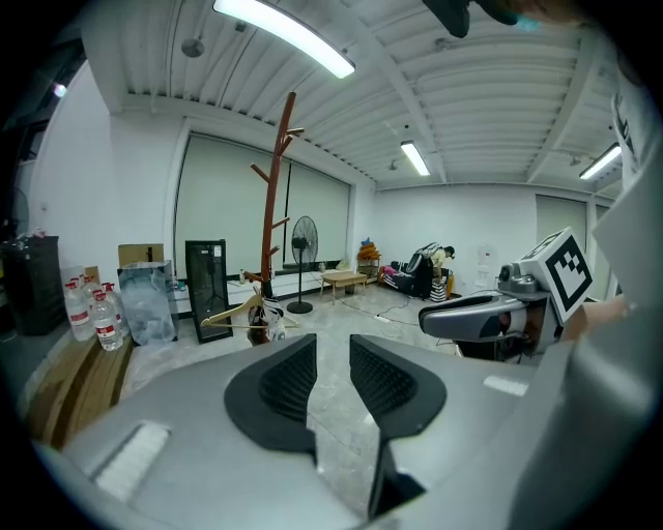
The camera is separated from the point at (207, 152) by 1.53 m.
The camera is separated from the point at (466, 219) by 2.71 m.
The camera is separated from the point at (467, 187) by 2.61 m.
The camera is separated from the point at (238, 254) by 2.13 m.
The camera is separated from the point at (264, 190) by 2.26 m.
